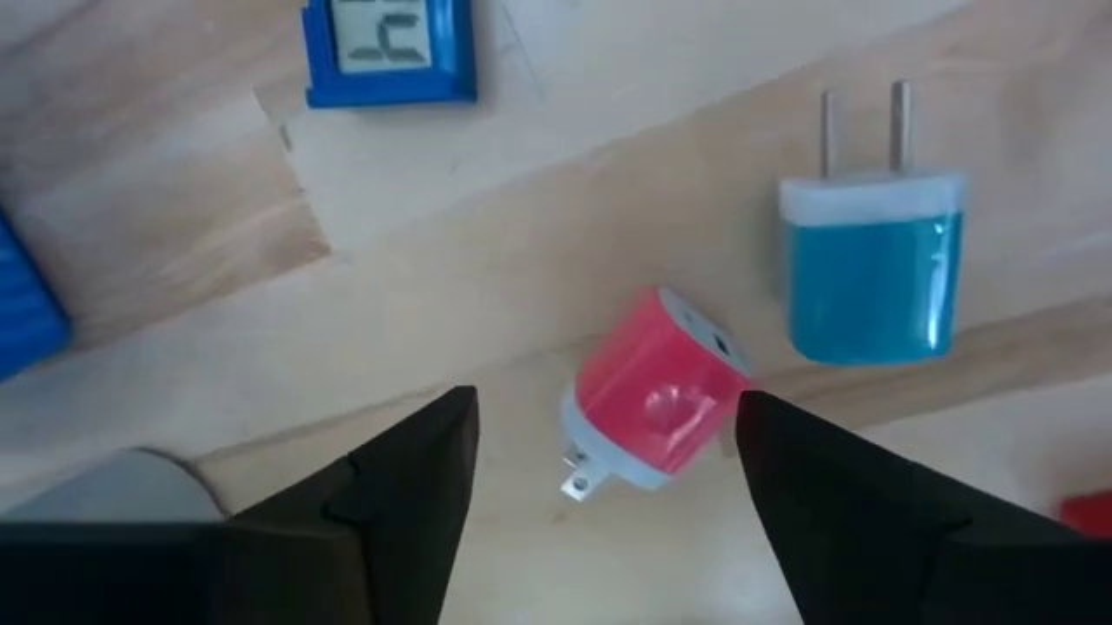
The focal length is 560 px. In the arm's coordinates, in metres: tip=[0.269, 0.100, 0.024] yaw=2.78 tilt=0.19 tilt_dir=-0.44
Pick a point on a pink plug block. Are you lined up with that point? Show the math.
Pink plug block: at (657, 403)
Where the gripper would land: (615, 390)
Error right in the image ≈ 0.008 m
Error up in the image ≈ -0.002 m
Image right, in the arm's axes = (cos(yaw), sin(yaw)) = (cos(2.78), sin(2.78)) = (-0.935, 0.354)
Image up, in the arm's axes = (-sin(yaw), cos(yaw)) = (-0.354, -0.935)
Move = error right × image right + error up × image up = 0.008 × (-0.935, 0.354) + (-0.002) × (-0.354, -0.935) = (-0.007, 0.005) m
Goal = tip + move = (0.269, 0.100) + (-0.007, 0.005) = (0.262, 0.105) m
Distance to move = √((-0.007)² + 0.005²) = 0.009 m
Lined up (within 0.02 m)? 0.009 < 0.02, so yes
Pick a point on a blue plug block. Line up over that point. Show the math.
Blue plug block: at (869, 261)
Where the gripper would land: (615, 390)
Error right in the image ≈ 0.044 m
Error up in the image ≈ 0.030 m
Image right, in the arm's axes = (cos(yaw), sin(yaw)) = (cos(2.78), sin(2.78)) = (-0.935, 0.354)
Image up, in the arm's axes = (-sin(yaw), cos(yaw)) = (-0.354, -0.935)
Move = error right × image right + error up × image up = 0.044 × (-0.935, 0.354) + 0.030 × (-0.354, -0.935) = (-0.052, -0.012) m
Goal = tip + move = (0.269, 0.100) + (-0.052, -0.012) = (0.217, 0.088) m
Distance to move = √((-0.052)² + (-0.012)²) = 0.053 m
Lined up before the move (within 0.02 m)? 0.053 ≥ 0.02, so no
